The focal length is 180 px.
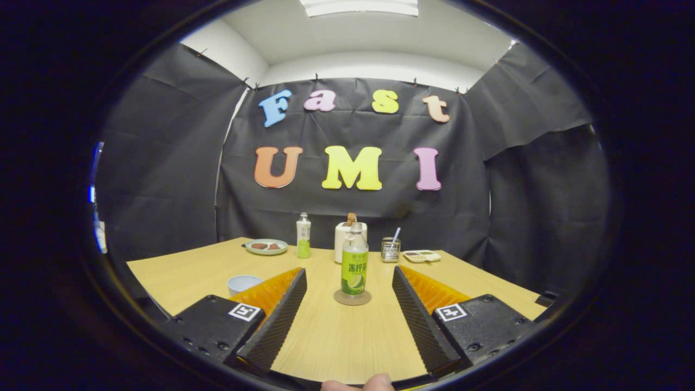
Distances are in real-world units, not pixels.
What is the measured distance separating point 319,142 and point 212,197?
807 millimetres

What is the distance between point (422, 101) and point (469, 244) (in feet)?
3.451

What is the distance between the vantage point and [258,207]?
91.2 cm

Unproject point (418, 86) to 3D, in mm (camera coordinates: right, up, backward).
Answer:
(470, 923, -921)

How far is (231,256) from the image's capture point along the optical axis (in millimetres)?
562

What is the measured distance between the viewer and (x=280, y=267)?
0.530m

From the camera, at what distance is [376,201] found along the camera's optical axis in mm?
882

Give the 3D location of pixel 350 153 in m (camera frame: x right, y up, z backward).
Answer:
(-0.010, 0.277, -0.915)

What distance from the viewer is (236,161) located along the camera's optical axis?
924 millimetres

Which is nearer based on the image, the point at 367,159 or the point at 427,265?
the point at 427,265

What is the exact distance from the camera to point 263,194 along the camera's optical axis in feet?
3.018

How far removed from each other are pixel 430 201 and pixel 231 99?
5.188ft

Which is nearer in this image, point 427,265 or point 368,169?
point 427,265

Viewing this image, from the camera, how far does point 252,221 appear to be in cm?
90.4

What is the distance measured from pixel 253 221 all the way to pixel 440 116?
4.451ft

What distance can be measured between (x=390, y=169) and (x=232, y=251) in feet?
2.983

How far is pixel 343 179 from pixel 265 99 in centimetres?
94.5

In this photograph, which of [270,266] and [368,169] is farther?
[368,169]

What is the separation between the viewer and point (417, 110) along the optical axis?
35.49 inches

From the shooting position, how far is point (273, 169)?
0.933 metres

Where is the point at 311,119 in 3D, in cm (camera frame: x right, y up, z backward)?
(-24.5, 54.9, -93.8)
